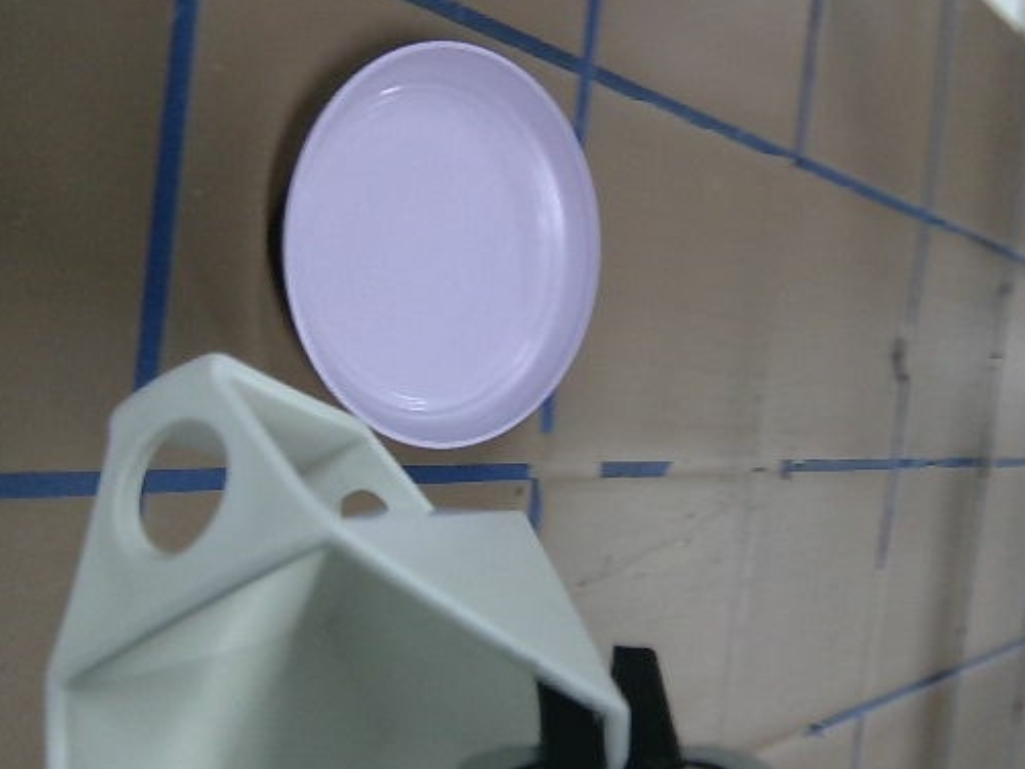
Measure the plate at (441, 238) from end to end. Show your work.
Actual size: about 19.5 cm
Opposite edges: (440, 44), (440, 446)
Size in pixels = 446 - 44 = 402 px
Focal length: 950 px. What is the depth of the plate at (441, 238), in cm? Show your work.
Distance from the camera = focal length * actual size / size in pixels = 950 * 19.5 / 402 = 46.1 cm
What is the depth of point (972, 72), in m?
0.938
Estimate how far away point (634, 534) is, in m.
0.636
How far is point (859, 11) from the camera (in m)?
0.768
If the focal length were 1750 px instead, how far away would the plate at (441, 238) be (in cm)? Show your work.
Distance from the camera = focal length * actual size / size in pixels = 1750 * 19.5 / 402 = 84.9 cm
